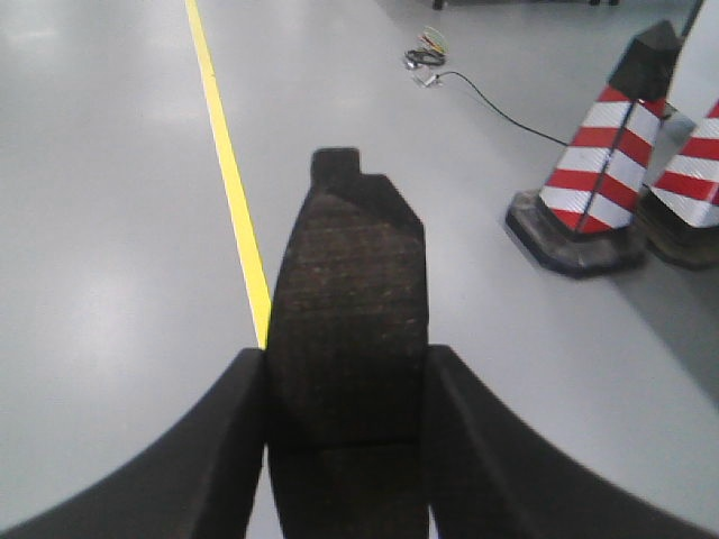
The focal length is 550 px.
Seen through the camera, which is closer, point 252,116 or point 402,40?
point 252,116

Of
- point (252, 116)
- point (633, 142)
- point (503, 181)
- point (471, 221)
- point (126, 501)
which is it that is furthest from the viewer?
point (252, 116)

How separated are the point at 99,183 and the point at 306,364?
73.39 inches

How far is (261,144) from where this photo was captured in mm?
2048

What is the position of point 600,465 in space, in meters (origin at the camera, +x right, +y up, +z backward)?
(0.549, -0.470, -1.196)

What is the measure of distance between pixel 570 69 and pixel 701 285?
1479 millimetres

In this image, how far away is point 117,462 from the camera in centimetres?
110.1

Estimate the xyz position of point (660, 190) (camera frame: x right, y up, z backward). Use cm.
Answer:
(101.4, 18.0, -179.1)

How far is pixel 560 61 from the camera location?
2796mm

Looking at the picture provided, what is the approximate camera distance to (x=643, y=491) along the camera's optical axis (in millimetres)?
1153

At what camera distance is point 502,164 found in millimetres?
2066

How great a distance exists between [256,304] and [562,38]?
8.071ft

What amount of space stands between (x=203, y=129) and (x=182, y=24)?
40.29 inches

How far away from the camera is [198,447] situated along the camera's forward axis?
0.288ft

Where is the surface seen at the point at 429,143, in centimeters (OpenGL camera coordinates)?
(33.0, 39.9, -214.0)

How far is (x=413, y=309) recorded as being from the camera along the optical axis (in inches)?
4.79

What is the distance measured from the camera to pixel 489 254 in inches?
66.36

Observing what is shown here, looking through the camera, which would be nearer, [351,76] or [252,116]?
[252,116]

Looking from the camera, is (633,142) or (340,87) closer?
(633,142)

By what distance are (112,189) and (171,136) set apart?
353mm

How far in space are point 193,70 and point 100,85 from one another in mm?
391

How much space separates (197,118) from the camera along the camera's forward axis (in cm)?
214.2

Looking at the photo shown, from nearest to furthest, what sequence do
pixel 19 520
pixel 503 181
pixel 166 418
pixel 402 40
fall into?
pixel 19 520 < pixel 166 418 < pixel 503 181 < pixel 402 40
